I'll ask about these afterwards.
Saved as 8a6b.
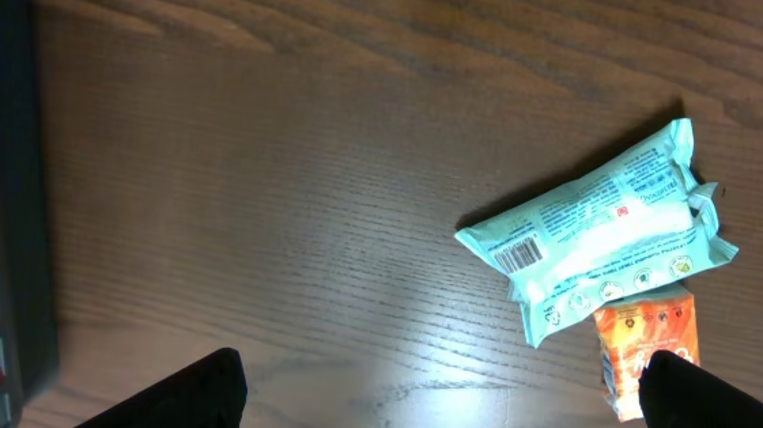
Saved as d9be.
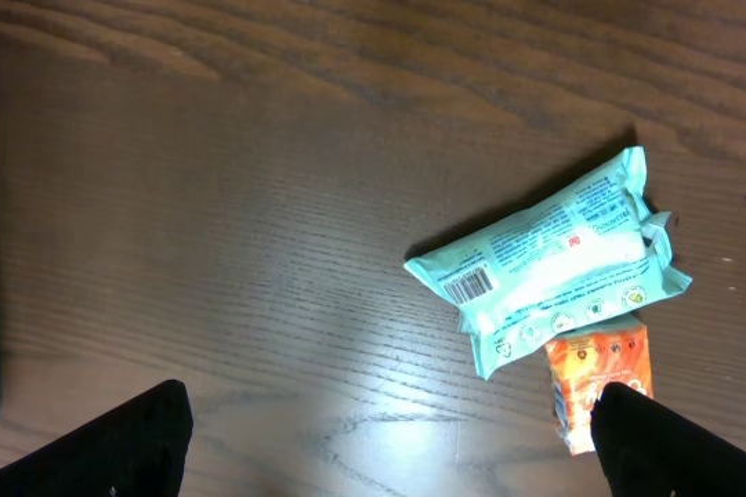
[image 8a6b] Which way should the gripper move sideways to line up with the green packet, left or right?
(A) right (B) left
(A) right
